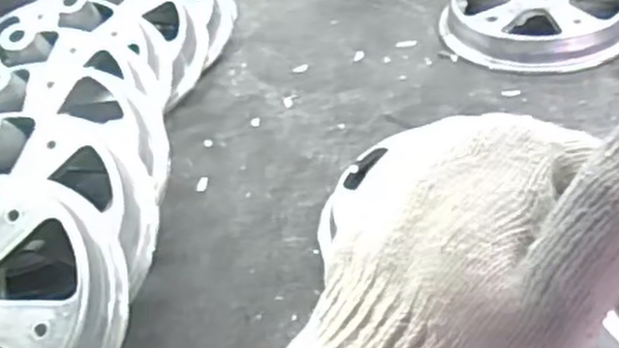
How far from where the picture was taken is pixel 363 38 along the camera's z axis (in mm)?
817

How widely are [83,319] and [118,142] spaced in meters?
0.159

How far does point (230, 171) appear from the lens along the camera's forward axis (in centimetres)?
66.1

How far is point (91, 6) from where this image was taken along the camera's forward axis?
2.440ft

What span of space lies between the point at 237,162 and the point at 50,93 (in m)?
0.158

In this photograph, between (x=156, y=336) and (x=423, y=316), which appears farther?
(x=156, y=336)

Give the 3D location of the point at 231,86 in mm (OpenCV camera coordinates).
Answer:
(-78, -88, 777)

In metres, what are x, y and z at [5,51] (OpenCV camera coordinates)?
(-0.259, -0.103, 0.682)

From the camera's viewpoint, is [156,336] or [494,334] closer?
[494,334]

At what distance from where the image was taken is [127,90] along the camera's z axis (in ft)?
2.086

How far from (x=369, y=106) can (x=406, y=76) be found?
0.190 feet

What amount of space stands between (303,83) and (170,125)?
13.8 centimetres

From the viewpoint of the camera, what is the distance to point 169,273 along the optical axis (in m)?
0.569

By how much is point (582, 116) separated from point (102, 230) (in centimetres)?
41.3

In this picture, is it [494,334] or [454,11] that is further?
[454,11]

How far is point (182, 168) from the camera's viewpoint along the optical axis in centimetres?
67.6

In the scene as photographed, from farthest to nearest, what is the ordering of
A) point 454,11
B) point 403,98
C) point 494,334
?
point 454,11, point 403,98, point 494,334

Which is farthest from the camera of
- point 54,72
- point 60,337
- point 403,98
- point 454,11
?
point 454,11

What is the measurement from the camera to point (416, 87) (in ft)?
2.363

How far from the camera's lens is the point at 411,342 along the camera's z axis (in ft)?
0.669

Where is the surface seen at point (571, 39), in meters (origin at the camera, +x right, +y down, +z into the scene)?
(0.256, -0.131, 0.707)

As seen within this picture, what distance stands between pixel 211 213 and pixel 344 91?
199mm

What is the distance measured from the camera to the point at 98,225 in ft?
1.678
